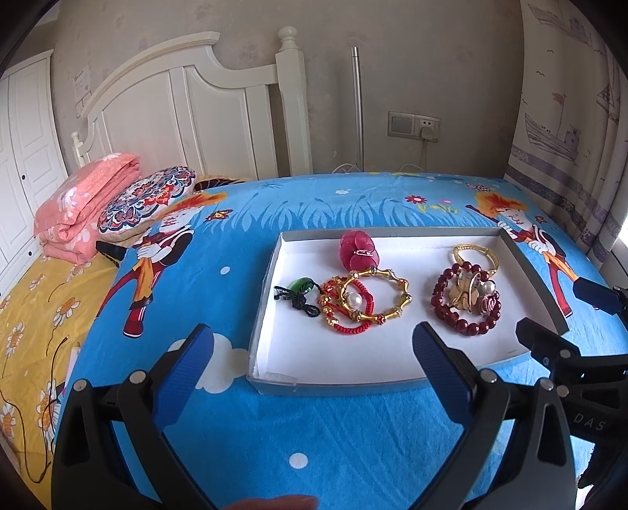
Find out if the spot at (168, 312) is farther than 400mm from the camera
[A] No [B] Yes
A
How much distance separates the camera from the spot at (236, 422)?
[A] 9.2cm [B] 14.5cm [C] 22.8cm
B
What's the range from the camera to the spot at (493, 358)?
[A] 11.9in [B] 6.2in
B
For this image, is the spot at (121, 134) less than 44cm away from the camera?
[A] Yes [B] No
B
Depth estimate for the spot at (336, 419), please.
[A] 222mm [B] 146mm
B
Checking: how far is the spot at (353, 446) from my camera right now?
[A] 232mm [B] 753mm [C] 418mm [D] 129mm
D
